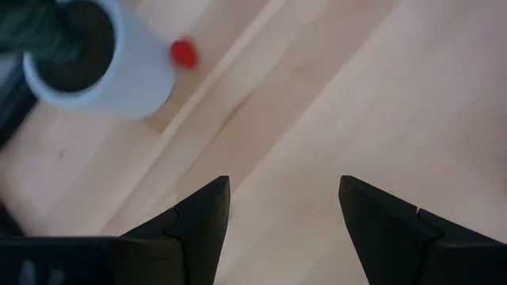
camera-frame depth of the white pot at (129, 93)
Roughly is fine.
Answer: Approx. 20 centimetres.
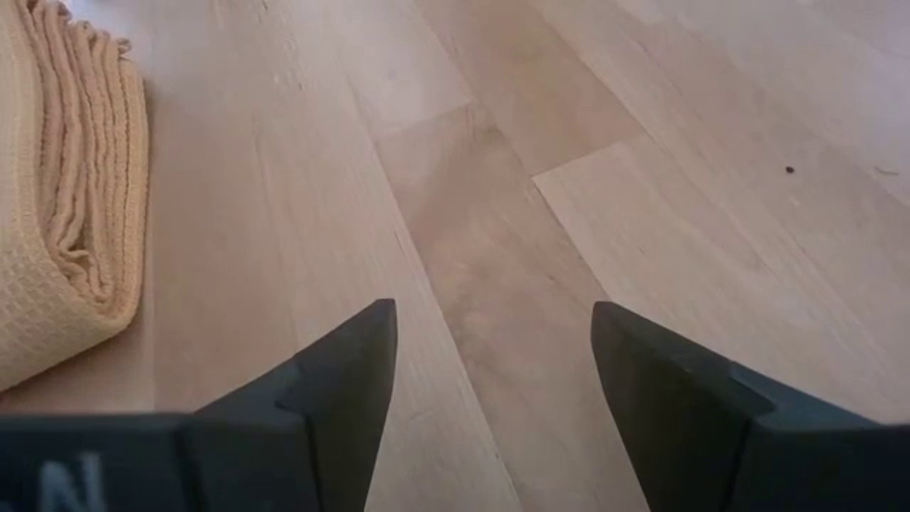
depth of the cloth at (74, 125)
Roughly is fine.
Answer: Approx. 17 centimetres.
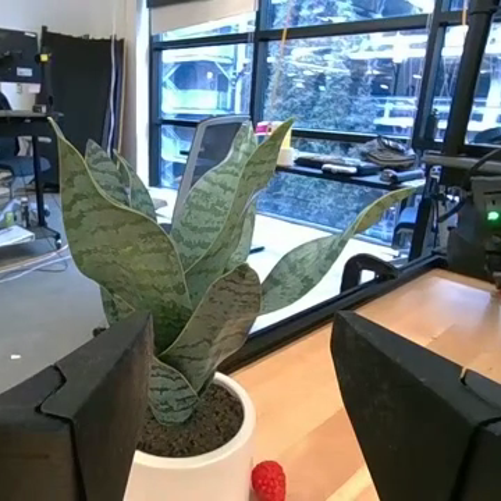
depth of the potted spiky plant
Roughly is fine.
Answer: Approx. 20 centimetres.
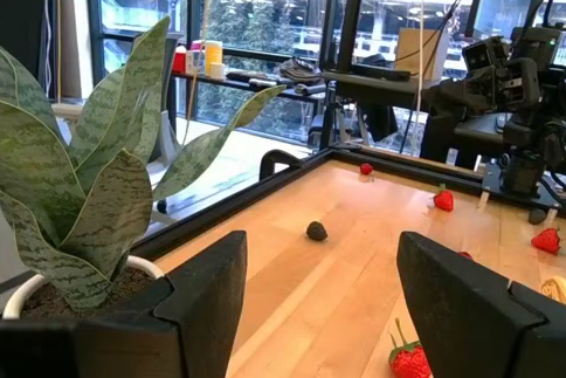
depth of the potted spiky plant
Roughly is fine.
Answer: Approx. 18 centimetres.
